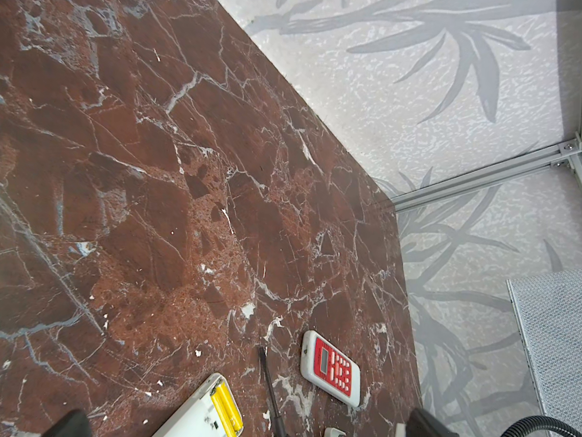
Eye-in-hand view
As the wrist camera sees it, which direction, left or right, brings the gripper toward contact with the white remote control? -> right
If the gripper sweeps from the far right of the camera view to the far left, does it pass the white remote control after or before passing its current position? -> before
